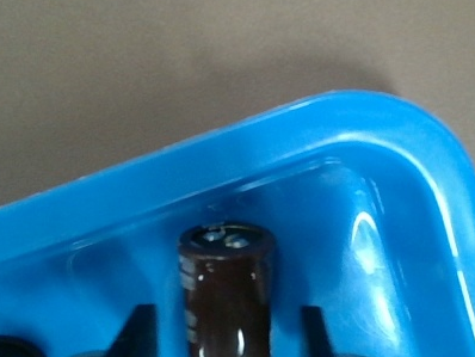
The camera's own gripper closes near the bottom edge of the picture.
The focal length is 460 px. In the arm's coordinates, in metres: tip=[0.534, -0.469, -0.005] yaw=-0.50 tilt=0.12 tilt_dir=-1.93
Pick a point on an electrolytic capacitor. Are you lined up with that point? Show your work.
Electrolytic capacitor: pixel (226, 330)
Where the gripper would land: (226, 348)
Error right in the picture ≈ 0.003 m
Error up in the picture ≈ 0.026 m
Picture right, in the arm's axes = (cos(yaw), sin(yaw)) = (cos(-0.50), sin(-0.50)) = (0.878, -0.479)
Picture up, in the arm's axes = (-sin(yaw), cos(yaw)) = (0.479, 0.878)
Move = error right * picture right + error up * picture up = 0.003 * (0.878, -0.479) + 0.026 * (0.479, 0.878) = (0.015, 0.021) m
Goal = tip + move = (0.534, -0.469) + (0.015, 0.021) = (0.549, -0.448) m
Distance to move = sqrt(0.015^2 + 0.021^2) = 0.026 m
Lined up (within 0.02 m)? 0.026 >= 0.02, so no
